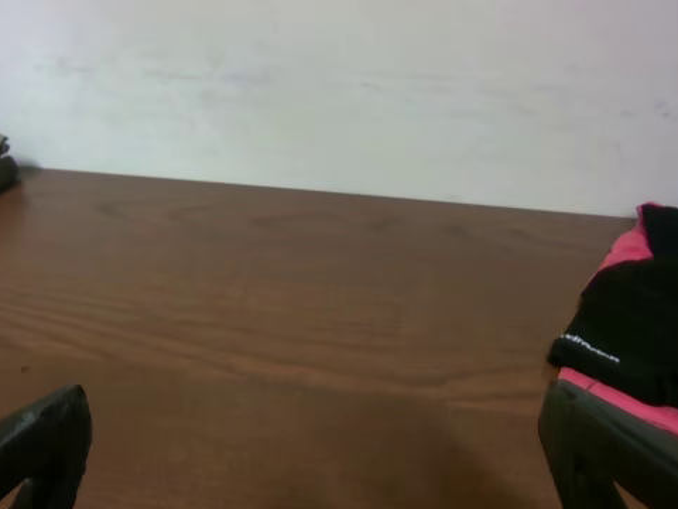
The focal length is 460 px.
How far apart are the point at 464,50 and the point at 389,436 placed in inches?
16.73

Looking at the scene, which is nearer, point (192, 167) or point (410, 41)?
point (410, 41)

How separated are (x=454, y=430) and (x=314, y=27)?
444mm

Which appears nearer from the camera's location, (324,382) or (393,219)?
(324,382)

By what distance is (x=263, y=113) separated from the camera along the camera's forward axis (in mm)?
571

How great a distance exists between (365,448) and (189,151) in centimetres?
46.4

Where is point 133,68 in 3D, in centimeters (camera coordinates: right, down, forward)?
(-25.9, -23.4, 55.7)

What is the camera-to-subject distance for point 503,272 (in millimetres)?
470

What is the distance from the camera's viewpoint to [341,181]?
606mm

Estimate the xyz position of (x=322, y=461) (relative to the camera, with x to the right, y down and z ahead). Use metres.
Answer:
(-0.010, 0.123, 0.272)

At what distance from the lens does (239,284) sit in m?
0.42

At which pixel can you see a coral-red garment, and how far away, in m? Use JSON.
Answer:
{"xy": [620, 258], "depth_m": 0.489}

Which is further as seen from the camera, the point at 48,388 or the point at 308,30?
the point at 308,30

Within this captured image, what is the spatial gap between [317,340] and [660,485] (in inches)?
12.10

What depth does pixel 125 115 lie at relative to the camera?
0.59 meters

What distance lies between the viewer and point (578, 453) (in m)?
0.08

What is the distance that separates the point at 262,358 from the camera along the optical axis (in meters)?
0.34

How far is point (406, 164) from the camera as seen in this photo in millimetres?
587
